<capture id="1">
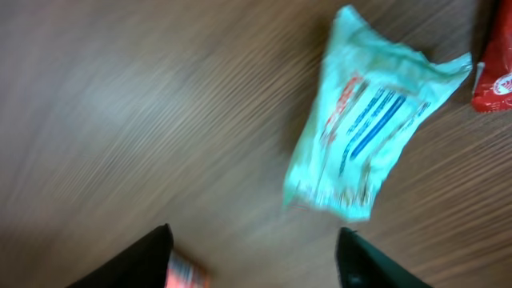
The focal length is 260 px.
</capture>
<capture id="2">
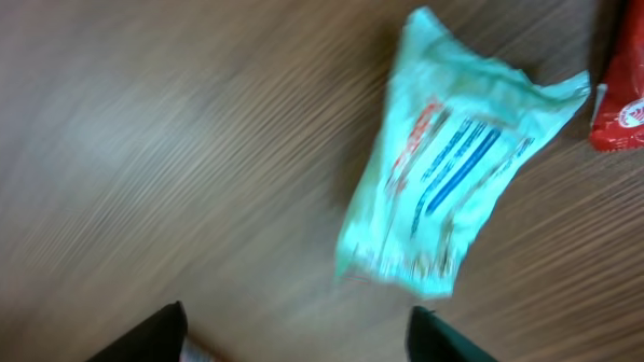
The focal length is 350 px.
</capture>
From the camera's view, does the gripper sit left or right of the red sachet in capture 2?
Left
